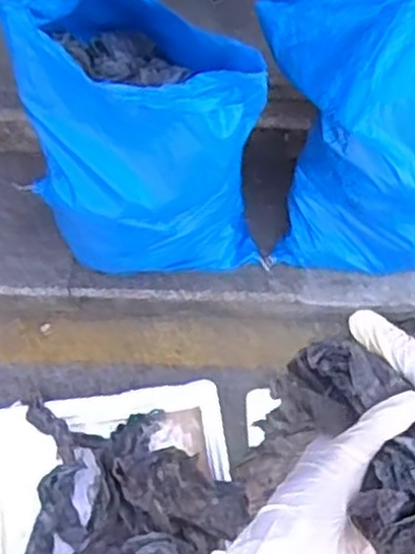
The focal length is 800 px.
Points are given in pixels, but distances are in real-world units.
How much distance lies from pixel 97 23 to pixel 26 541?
34.69 inches

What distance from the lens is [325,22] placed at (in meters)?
1.315

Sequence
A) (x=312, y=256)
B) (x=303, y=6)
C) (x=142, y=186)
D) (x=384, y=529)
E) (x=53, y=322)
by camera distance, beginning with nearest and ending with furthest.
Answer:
1. (x=384, y=529)
2. (x=142, y=186)
3. (x=303, y=6)
4. (x=312, y=256)
5. (x=53, y=322)

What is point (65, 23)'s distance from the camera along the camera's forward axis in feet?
4.208

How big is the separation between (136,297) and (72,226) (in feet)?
0.795

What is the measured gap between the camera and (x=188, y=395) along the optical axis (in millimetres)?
1494

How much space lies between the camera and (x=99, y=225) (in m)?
1.300

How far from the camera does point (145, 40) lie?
1.261 meters

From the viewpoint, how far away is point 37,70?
3.827 feet

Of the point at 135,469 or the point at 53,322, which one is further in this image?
the point at 53,322

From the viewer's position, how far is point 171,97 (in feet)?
3.626

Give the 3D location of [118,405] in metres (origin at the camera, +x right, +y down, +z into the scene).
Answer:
(-0.169, 0.243, 1.496)

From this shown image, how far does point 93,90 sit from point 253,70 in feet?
0.718

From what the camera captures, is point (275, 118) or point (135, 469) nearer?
point (135, 469)

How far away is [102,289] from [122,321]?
13.4 cm

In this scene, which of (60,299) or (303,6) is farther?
(60,299)

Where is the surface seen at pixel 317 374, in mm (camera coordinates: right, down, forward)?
(65, 58, 463)

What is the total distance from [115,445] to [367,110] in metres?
0.738

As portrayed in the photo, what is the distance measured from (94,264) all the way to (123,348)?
217 millimetres

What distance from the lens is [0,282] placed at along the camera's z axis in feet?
5.063

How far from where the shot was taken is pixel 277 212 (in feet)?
5.338

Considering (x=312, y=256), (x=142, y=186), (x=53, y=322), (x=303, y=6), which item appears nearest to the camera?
(x=142, y=186)

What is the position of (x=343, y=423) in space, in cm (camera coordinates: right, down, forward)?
(7.7, 8.3, 44.3)
